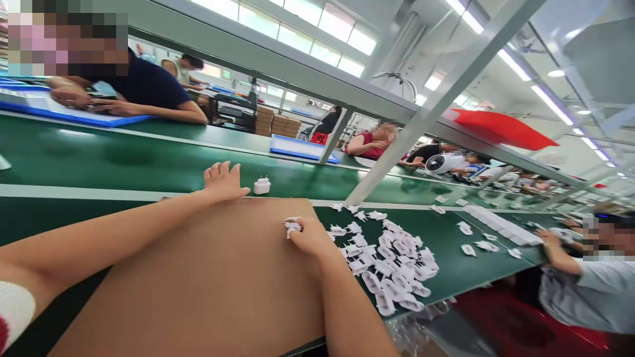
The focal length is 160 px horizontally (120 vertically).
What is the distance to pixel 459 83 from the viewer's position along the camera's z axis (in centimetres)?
32.3

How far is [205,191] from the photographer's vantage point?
1.137 ft

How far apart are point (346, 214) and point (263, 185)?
1.011 feet

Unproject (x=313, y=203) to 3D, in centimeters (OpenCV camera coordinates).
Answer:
(-2.4, 10.8, 54.2)

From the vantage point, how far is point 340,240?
16.92 inches

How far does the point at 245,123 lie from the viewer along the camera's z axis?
324.8cm

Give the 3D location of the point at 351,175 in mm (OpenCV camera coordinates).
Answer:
(234, -44, 1169)

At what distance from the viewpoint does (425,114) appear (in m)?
0.378

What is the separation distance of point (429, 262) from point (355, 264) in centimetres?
23.8

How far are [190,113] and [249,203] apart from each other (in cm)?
89.4

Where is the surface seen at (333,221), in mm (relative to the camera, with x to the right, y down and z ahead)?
(43, 174, 489)

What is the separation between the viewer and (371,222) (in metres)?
0.547

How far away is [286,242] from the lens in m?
0.363

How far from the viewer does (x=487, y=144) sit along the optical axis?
0.613 metres

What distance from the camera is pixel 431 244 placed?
2.053 feet

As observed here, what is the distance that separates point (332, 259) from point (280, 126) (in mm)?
3390

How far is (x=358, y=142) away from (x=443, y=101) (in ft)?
3.658
